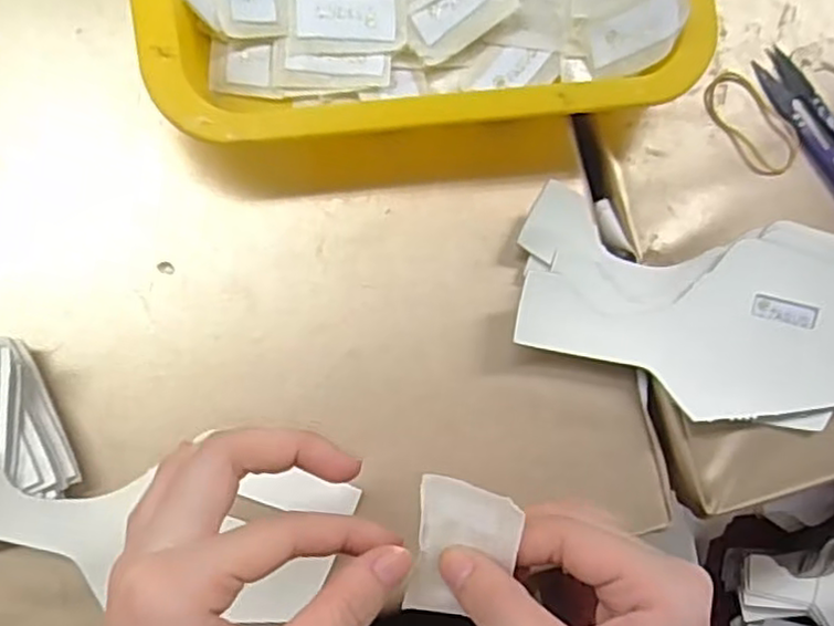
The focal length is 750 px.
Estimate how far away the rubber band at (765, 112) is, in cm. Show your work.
Edge pixels: (712, 78), (787, 171)
Physical size ≈ 6.3 cm
Size in pixels = √((787 − 712)² + (171 − 78)²) = 119 px
Depth = focal length × physical size / size in pixels = 750 × 6.3 / 119 = 39.7 cm
